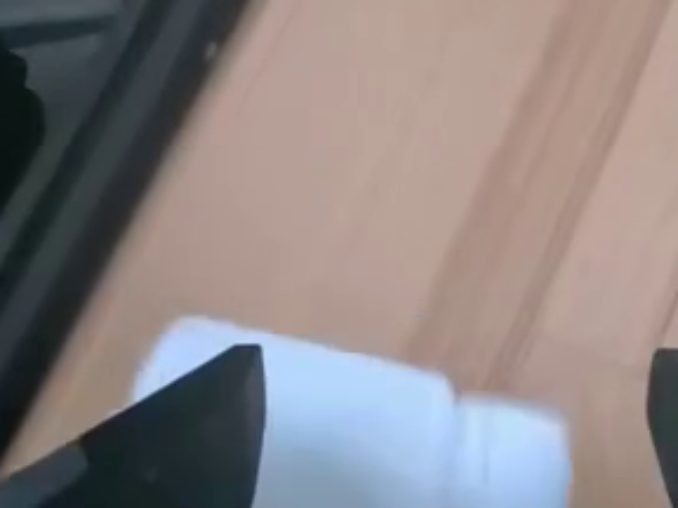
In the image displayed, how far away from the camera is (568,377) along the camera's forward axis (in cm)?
16.1

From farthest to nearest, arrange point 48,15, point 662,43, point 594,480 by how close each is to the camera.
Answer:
point 48,15
point 662,43
point 594,480

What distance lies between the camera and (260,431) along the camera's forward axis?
110mm

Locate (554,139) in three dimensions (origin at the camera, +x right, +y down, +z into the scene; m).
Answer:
(0.049, -0.026, 0.173)

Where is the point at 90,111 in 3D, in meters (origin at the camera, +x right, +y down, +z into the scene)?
(-0.054, -0.031, 0.172)

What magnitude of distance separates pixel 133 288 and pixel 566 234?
9.7 centimetres

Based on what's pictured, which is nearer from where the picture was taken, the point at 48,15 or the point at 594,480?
the point at 594,480

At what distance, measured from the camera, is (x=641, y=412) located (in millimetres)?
158

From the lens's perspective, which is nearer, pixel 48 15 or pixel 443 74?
pixel 443 74

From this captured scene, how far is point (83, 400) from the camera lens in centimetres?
16.7

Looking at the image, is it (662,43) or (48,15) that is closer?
(662,43)

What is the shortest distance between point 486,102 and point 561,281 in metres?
0.045

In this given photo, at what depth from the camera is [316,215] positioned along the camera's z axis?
0.173 metres

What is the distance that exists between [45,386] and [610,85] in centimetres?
14.4

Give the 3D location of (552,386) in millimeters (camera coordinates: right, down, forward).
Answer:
(46, 28, 161)

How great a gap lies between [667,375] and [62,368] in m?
0.126

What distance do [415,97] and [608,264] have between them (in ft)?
0.190

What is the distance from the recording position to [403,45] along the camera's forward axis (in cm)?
18.1

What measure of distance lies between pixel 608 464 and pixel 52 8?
2.970ft

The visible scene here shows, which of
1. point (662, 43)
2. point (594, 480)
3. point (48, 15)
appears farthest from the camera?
point (48, 15)

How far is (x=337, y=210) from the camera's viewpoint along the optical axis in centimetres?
17.3

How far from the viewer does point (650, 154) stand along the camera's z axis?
0.560ft

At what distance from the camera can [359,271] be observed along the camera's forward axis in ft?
0.556
